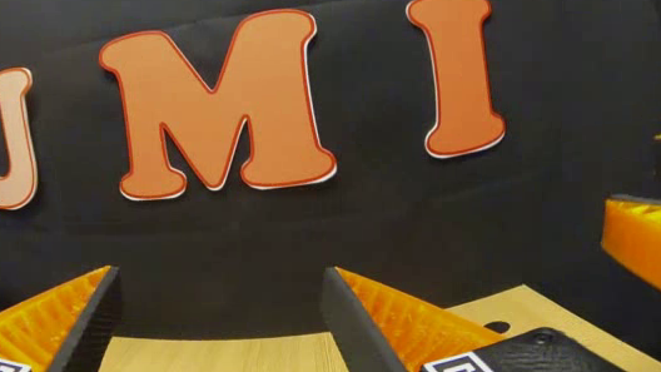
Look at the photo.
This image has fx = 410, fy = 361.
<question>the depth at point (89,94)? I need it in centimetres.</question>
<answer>around 55.2 cm</answer>
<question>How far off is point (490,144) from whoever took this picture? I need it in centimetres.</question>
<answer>around 65.9 cm</answer>
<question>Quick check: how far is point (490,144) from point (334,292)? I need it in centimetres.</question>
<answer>around 59.0 cm</answer>
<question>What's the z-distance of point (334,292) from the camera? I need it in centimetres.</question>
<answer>around 15.2 cm</answer>
